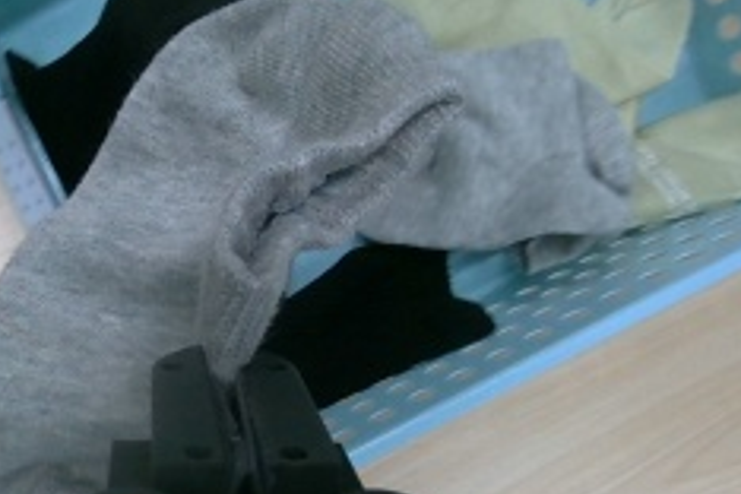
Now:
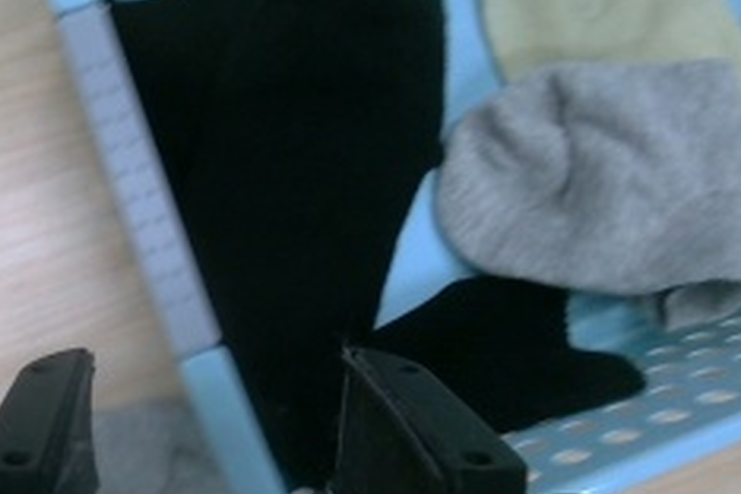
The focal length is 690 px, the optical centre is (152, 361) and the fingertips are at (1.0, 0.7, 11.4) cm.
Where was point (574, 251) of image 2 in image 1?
[440, 218]
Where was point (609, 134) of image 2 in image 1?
[462, 114]
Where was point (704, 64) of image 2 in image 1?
[539, 44]
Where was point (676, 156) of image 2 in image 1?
[518, 128]
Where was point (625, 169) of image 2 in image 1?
[475, 144]
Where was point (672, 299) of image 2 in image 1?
[531, 247]
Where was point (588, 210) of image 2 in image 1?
[450, 181]
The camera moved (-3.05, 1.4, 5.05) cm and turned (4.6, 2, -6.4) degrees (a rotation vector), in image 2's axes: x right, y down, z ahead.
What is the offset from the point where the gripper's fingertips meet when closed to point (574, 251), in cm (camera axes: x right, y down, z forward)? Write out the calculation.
Same point in image 1: (440, 218)
Lens distortion: small
Corrected for the turn = (440, 218) rotated by (-4.6, -2, 6.4) degrees = (420, 307)
Shift in x = 420 - 574 = -154 px
Pixels from centre = 420 - 152 = 268 px
Depth = (focal length * move right - pixels from centre * move ahead) / shift = (690 * (-3.05) - 268 * 5.05) / (-154) = (-2104.5 - 1353.4) / (-154) = -3457.9 / (-154) = 22.5 cm
Right of the camera = (x - centre x) * depth / focal length = (574 - 152) * 22.5 / 690 = 13.8 cm
Down from the camera = (y - centre y) * depth / focal length = (251 - 361) * 22.5 / 690 = -3.6 cm
From the fingertips = (right, down, depth) - fingertips = (13.8, -3.6, 22.5) - (1.0, 0.7, 11.4) = (12.8, -4.3, 11.1) cm
If I closed now, would that point be between the fingertips? no
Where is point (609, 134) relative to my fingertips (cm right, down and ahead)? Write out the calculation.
Same point in image 1: (462, 114)
Lens distortion: small
Corrected for the turn = (462, 114) rotated by (-4.6, -2, 6.4) degrees = (448, 211)
Shift in x = 448 - 609 = -161 px
Pixels from centre = 448 - 152 = 296 px
Depth = (focal length * move right - pixels from centre * move ahead) / shift = (690 * (-3.05) - 296 * 5.05) / (-161) = (-2104.5 - 1494.8) / (-161) = -3599.3 / (-161) = 22.4 cm
Right of the camera = (x - centre x) * depth / focal length = (609 - 152) * 22.4 / 690 = 14.8 cm
Down from the camera = (y - centre y) * depth / focal length = (134 - 361) * 22.4 / 690 = -7.4 cm
From the fingertips = (right, down, depth) - fingertips = (14.8, -7.4, 22.4) - (1.0, 0.7, 11.4) = (13.8, -8.1, 11.0) cm
If I closed now, would that point be between the fingertips? no
